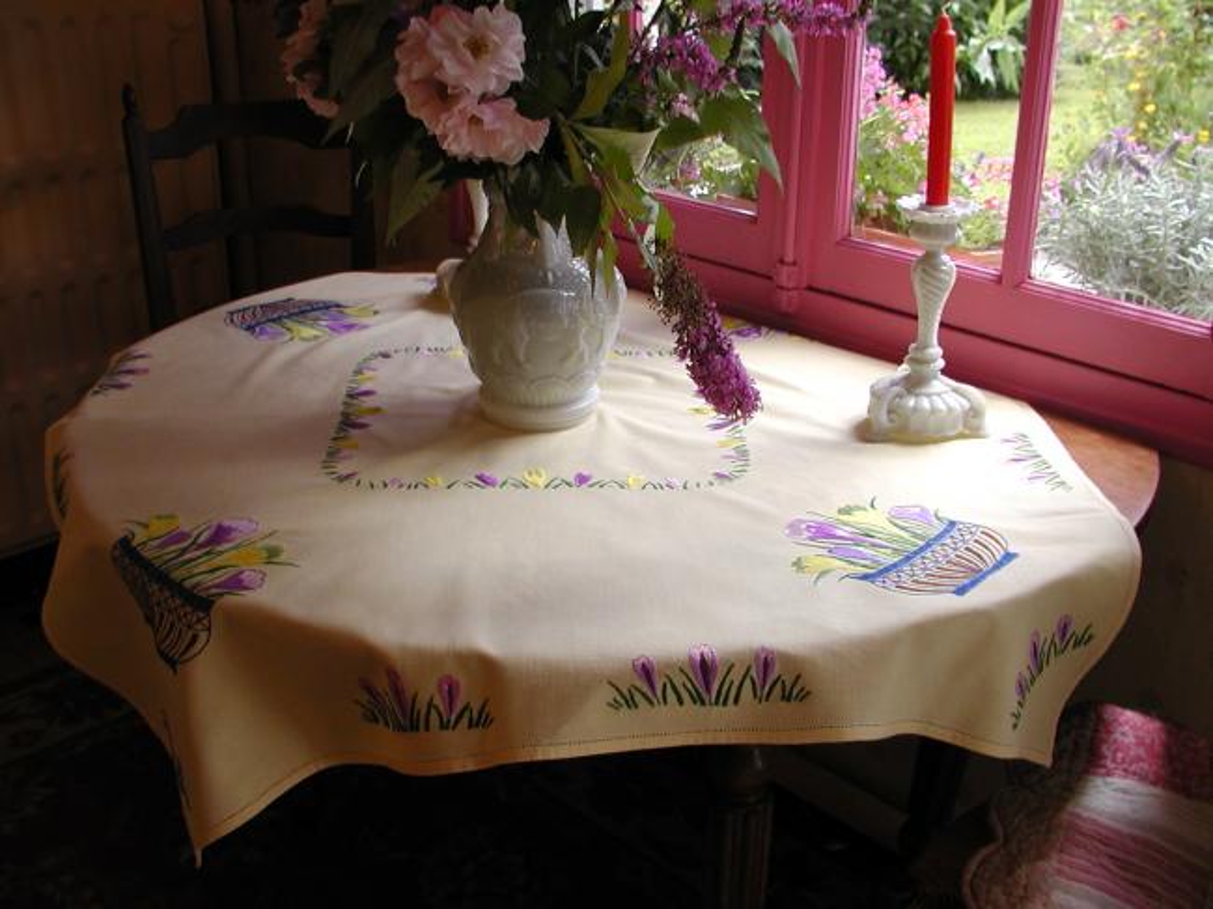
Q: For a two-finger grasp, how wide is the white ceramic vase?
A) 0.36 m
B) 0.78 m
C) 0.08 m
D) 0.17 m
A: D) 0.17 m
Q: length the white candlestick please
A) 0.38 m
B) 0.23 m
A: B) 0.23 m
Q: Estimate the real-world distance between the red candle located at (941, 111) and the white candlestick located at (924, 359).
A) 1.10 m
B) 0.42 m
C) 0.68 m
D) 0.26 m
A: D) 0.26 m
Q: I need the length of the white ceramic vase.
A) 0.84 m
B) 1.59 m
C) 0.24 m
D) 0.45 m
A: C) 0.24 m
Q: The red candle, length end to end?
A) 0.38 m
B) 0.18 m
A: B) 0.18 m
